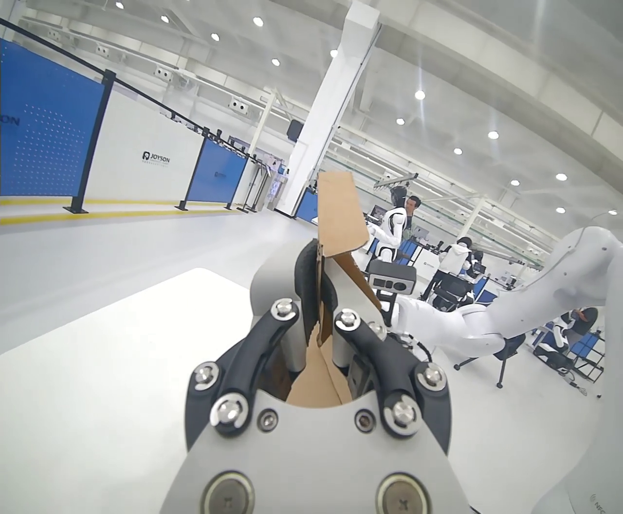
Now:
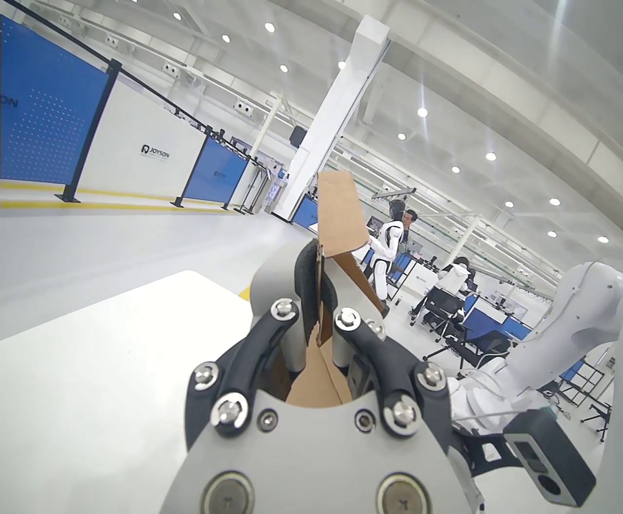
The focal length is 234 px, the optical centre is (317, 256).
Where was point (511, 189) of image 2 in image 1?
[516, 167]
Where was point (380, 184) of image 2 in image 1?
[381, 172]
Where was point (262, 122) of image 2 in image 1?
[258, 119]
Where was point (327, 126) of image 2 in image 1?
[324, 118]
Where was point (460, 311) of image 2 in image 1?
[470, 294]
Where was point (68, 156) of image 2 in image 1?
[72, 169]
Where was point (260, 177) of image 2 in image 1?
[260, 175]
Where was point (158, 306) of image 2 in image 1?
[171, 303]
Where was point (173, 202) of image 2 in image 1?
[177, 206]
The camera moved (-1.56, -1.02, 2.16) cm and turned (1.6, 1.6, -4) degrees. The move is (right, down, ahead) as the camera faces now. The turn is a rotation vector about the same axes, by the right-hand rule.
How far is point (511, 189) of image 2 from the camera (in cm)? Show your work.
Same point in image 1: (516, 167)
Lens distortion: too large to triangulate
Depth ~ 525.6 cm
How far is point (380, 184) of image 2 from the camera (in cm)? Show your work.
Same point in image 1: (381, 172)
Lens distortion: small
Without the rotation = (381, 172) rotated by (-1.6, -1.6, 4) degrees = (379, 184)
Shift in x = 379 - 380 = -1 px, too small to triangulate
Depth ~ 633.0 cm
